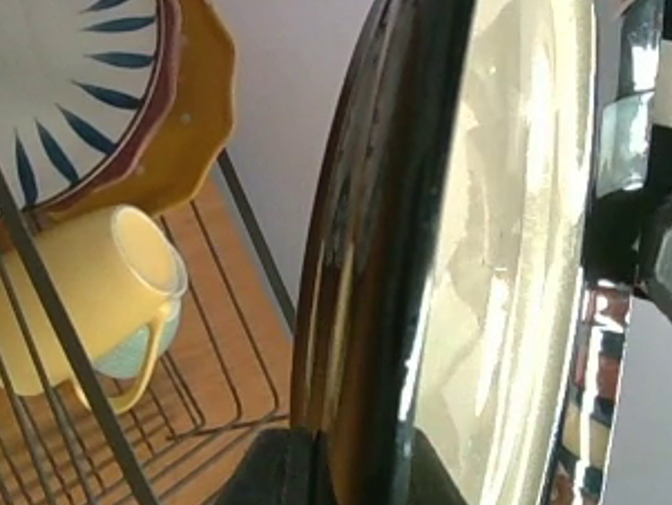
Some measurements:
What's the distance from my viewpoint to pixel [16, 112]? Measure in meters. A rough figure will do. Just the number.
0.48
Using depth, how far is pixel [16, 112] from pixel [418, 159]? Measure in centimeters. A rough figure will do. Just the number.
45
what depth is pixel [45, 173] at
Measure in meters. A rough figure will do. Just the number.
0.47
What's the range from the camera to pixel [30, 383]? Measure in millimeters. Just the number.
497
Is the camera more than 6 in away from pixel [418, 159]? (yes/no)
No
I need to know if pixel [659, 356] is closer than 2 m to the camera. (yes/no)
Yes
